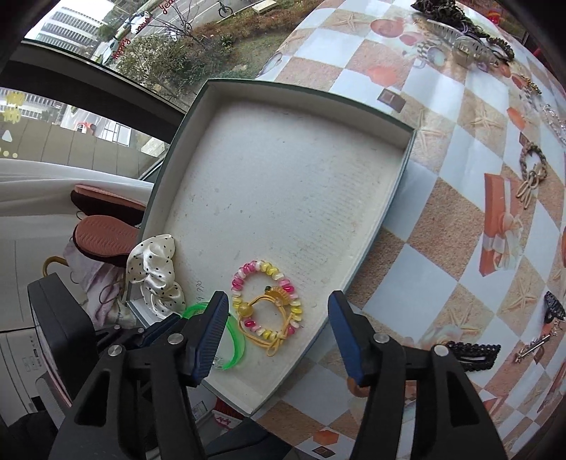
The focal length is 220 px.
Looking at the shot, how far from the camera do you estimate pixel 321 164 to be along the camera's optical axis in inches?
6.98

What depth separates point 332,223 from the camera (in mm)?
175

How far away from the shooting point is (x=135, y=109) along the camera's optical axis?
39.7cm

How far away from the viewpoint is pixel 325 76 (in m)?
0.175

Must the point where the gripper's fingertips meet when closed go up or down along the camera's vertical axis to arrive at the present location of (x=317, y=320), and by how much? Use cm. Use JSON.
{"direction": "down", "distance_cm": 3.2}

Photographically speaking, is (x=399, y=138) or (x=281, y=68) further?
(x=281, y=68)

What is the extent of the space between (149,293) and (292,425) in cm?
23.5

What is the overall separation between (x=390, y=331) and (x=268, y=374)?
0.129m

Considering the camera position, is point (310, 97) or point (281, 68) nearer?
point (310, 97)

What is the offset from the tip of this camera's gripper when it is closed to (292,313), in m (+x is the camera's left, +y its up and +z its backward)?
(-0.012, -0.025, -0.049)

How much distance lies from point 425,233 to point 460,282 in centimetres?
5.7

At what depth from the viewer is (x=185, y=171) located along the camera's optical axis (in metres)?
0.232

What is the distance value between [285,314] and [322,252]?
0.202ft

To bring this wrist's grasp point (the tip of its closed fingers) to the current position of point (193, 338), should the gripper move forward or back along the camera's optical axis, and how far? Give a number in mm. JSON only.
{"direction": "back", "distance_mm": 52}

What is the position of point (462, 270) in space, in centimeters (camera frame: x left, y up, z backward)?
(-16.1, -2.5, -13.6)

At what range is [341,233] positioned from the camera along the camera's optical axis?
17.2 cm

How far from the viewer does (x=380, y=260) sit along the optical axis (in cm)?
16.5

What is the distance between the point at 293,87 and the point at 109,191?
576 millimetres

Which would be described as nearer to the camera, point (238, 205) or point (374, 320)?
point (374, 320)

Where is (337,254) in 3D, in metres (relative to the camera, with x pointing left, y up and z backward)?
(-0.049, -0.010, -0.173)

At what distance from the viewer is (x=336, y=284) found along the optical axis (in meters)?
0.174

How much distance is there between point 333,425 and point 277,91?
0.349 metres

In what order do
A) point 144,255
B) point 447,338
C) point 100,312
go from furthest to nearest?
point 100,312 → point 144,255 → point 447,338

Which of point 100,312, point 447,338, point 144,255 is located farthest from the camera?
point 100,312

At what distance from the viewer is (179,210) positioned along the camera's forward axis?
23.4 centimetres

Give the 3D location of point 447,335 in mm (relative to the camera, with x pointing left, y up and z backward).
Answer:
(-155, -86, -138)

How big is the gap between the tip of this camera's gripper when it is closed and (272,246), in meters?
0.071
